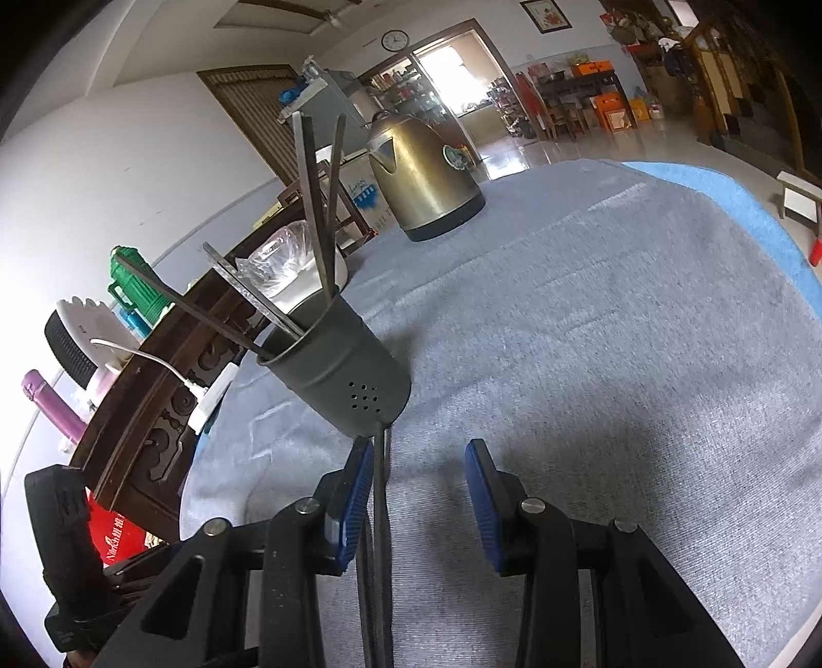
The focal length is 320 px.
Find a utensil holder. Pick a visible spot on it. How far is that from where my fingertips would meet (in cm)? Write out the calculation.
Where the fingertips would meet: pixel (418, 449), depth ~ 12.9 cm
Utensil holder: pixel (340, 369), depth ~ 20.9 cm
Forward = object depth - fingertip depth = 20.9 - 12.9 = 8.0 cm
Right of the fingertips ~ -5.2 cm
Down from the fingertips ~ -3.1 cm
Total distance = sqrt(forward**2 + right**2 + down**2) = sqrt(8.0**2 + (-5.2)**2 + (-3.1)**2) = 10.0 cm
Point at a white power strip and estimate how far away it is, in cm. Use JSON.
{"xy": [204, 409], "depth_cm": 45.8}
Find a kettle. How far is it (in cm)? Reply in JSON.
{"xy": [429, 188], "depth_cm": 43.8}
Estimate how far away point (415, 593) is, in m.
0.140
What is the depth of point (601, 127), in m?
2.624
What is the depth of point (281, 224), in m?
0.790
